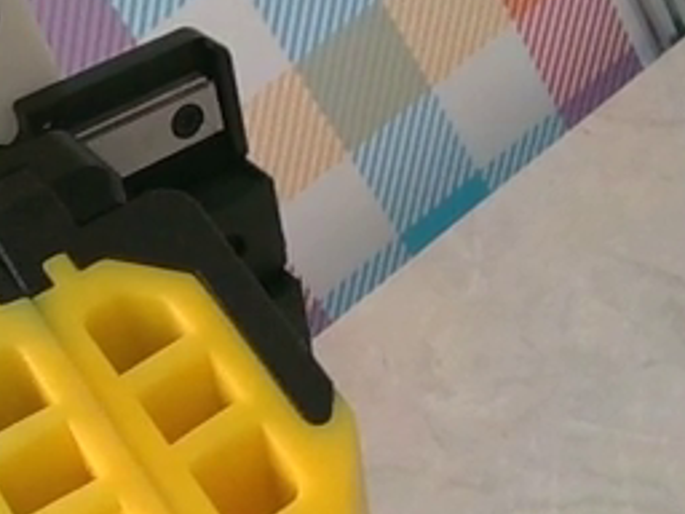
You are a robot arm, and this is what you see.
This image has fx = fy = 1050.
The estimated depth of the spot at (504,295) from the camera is 72.7 centimetres.
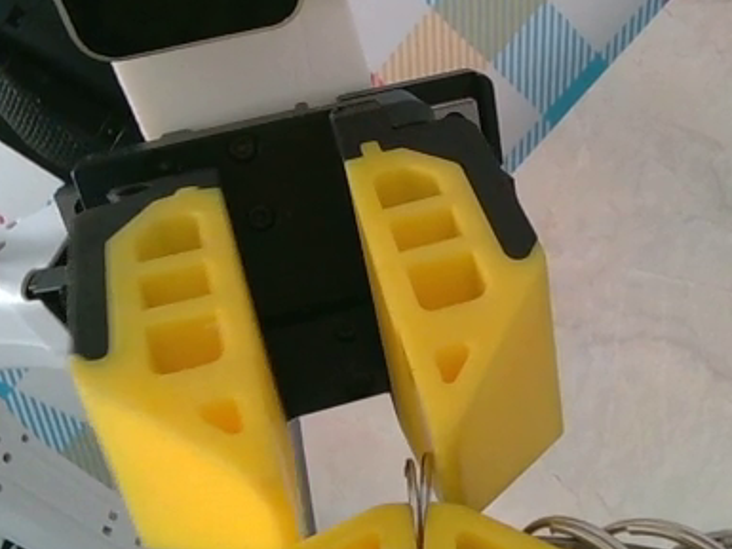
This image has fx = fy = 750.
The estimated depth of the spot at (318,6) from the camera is 14.6 centimetres.
